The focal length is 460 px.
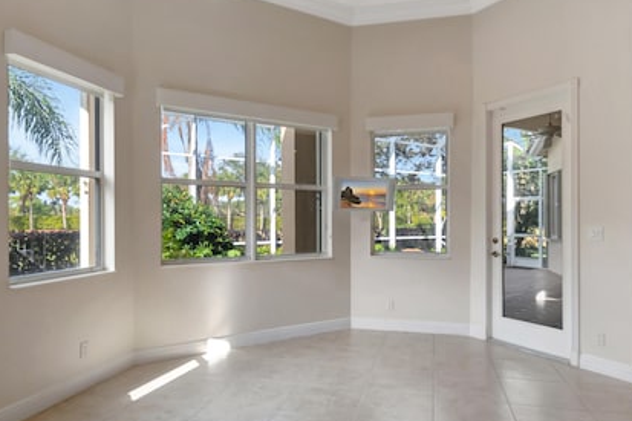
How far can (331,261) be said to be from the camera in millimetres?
4936

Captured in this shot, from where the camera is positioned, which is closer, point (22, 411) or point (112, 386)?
point (22, 411)

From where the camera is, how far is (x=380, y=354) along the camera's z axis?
415 cm

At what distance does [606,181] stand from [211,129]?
11.2ft

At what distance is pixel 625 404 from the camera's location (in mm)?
2991

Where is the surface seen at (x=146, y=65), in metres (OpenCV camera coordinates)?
(-1.44, -1.24, 3.96)

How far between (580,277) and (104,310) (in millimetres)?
3811

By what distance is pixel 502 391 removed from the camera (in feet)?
10.8

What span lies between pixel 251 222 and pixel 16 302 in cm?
212

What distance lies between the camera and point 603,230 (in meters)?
3.55

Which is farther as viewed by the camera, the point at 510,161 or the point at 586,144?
the point at 510,161

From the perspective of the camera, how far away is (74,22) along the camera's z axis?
10.9 ft

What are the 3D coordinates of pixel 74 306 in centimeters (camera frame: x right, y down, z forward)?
(-169, 68, 331)

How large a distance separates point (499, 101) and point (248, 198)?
263 centimetres

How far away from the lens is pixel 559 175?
13.1 ft

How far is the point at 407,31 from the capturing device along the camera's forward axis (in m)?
4.89

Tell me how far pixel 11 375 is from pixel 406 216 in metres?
3.66

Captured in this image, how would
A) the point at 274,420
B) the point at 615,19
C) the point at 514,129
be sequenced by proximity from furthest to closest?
the point at 514,129, the point at 615,19, the point at 274,420

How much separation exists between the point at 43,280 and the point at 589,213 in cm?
409

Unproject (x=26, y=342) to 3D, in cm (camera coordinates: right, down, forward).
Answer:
(-180, 82, 296)

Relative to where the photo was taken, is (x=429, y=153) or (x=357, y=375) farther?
(x=429, y=153)

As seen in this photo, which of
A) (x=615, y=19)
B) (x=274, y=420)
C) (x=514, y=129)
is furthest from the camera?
(x=514, y=129)

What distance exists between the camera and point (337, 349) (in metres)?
4.30
